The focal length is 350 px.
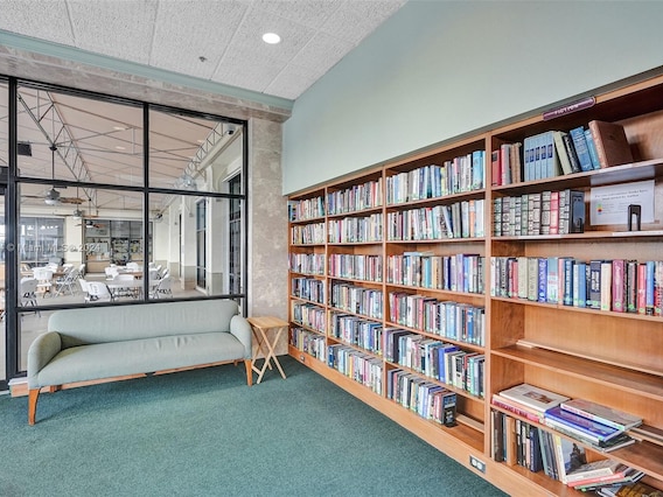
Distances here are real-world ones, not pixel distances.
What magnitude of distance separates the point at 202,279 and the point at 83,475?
2825 millimetres

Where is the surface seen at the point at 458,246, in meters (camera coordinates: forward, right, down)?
(2.94, 1.05, -0.02)

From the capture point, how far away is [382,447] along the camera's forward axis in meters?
2.66

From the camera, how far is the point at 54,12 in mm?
2805

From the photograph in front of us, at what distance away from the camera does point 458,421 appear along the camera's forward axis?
2716mm

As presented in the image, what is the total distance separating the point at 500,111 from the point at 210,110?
3545 millimetres

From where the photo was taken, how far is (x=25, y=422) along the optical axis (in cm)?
295

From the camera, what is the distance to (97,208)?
14.4 feet

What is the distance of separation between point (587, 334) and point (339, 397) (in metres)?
2.25

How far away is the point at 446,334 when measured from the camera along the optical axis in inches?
105

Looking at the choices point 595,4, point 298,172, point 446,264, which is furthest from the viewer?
point 298,172

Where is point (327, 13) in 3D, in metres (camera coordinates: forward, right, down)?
(2.87, -0.04, -1.92)

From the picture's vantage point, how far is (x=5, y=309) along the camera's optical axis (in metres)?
3.54

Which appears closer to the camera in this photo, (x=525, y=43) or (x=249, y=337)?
(x=525, y=43)

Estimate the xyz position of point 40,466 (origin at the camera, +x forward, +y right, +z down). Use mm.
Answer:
(2387, -2016, 1505)

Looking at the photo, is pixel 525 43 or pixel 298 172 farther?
pixel 298 172

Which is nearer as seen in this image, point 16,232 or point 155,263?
point 16,232

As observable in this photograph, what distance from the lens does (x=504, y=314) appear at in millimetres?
2386

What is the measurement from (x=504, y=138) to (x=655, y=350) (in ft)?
4.77

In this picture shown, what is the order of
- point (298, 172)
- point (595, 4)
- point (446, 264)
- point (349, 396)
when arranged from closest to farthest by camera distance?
point (595, 4), point (446, 264), point (349, 396), point (298, 172)

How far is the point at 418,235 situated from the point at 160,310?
311 centimetres

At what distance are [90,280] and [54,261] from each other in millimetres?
449

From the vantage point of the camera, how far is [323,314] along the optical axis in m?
4.19
